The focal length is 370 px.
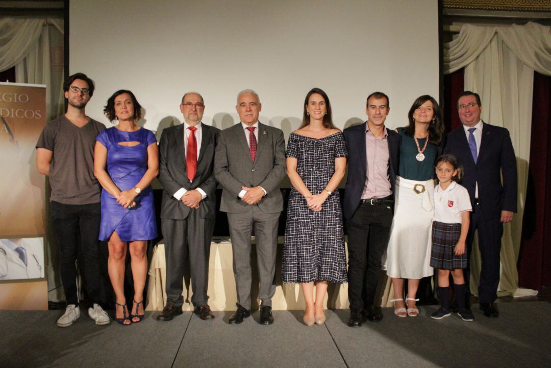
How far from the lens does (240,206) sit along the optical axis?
2.74 meters

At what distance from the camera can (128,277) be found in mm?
3371

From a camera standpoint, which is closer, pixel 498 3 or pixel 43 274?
pixel 43 274

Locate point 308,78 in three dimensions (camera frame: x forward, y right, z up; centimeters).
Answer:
(355, 32, 100)

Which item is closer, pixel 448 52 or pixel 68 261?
pixel 68 261

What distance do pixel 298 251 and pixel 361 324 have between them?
710mm

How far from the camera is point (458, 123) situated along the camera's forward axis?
154 inches

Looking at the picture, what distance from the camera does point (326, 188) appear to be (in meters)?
2.69

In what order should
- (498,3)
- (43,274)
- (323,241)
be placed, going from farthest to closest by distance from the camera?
1. (498,3)
2. (43,274)
3. (323,241)

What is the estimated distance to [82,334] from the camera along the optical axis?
8.48 feet

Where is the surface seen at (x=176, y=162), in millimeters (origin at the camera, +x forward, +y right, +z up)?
(2805, -744, 163)

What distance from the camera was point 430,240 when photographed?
2.90m

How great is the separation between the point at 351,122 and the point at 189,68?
5.31 ft

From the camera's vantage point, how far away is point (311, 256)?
272 centimetres

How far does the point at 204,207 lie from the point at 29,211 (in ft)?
5.53

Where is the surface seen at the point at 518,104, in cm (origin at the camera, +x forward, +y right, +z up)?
(393, 257, 84)

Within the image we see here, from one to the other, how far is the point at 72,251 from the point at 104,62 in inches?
69.0

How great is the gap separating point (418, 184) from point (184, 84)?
2257mm

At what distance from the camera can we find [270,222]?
9.07ft

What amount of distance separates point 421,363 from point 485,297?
1112 millimetres

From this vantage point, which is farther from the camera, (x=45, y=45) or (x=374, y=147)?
(x=45, y=45)

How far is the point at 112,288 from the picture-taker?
3.44 metres

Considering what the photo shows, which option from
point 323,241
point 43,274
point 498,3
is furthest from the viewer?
point 498,3
